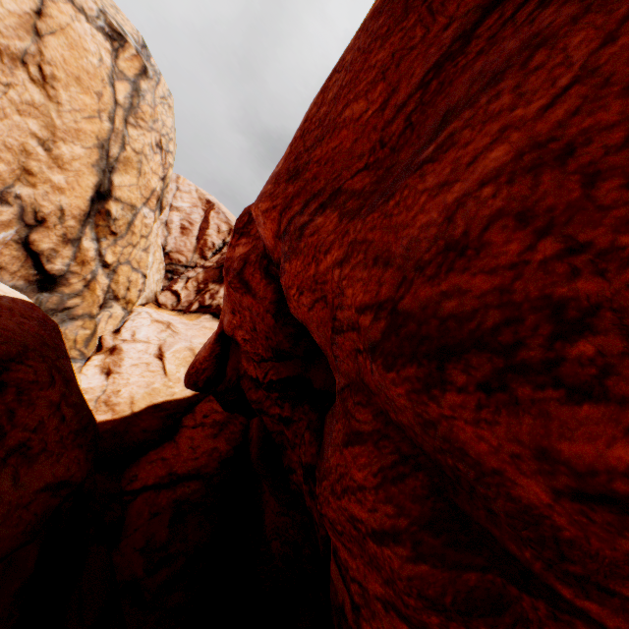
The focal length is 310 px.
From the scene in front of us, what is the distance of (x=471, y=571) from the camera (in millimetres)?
1932

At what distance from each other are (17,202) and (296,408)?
15.1m

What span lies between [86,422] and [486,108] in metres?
5.67

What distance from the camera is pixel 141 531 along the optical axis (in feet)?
45.8

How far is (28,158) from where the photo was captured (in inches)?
518

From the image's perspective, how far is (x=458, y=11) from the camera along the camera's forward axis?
248 centimetres

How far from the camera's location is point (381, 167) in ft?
9.16

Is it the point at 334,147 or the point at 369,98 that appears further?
the point at 334,147

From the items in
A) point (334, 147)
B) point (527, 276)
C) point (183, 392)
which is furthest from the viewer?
point (183, 392)

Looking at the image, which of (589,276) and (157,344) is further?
(157,344)

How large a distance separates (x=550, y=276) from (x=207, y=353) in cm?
1101

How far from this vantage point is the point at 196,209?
38.8 metres

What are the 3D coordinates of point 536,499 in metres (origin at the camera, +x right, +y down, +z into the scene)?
(0.96, 0.81, 1.37)

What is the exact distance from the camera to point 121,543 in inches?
530

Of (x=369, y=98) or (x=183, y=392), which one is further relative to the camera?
(x=183, y=392)

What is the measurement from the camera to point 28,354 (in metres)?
3.74

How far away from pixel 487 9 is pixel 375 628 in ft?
16.1

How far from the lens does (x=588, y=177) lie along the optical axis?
1.30 meters

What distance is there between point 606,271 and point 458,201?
28.9 inches

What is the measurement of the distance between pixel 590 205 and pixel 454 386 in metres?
0.94

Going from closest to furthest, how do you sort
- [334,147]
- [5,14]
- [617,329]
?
[617,329]
[334,147]
[5,14]

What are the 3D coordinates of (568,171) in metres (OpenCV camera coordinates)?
(1.09, -0.61, 1.34)

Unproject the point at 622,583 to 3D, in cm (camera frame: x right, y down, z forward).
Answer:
(120, 105, 122)
